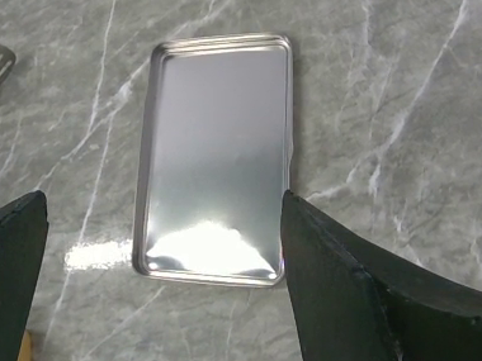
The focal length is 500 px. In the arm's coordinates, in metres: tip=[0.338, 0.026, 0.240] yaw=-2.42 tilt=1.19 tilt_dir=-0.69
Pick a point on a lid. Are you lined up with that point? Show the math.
Lid: at (220, 160)
Going straight down, the gripper lands at: (290, 255)
Gap right in the picture ≈ -0.051 m
Gap up in the picture ≈ 0.074 m
Picture right, in the arm's axes = (cos(yaw), sin(yaw)) = (cos(-2.42), sin(-2.42)) = (-0.751, -0.661)
Picture up, in the arm's axes = (-sin(yaw), cos(yaw)) = (0.661, -0.751)
Move = gap right × picture right + gap up × picture up = -0.051 × (-0.751, -0.661) + 0.074 × (0.661, -0.751) = (0.087, -0.022) m
Goal = tip + move = (0.338, 0.026) + (0.087, -0.022) = (0.425, 0.004) m
Distance to move = √(0.087² + (-0.022)²) = 0.090 m
Lined up (within 0.02 m)? 0.090 ≥ 0.02, so no
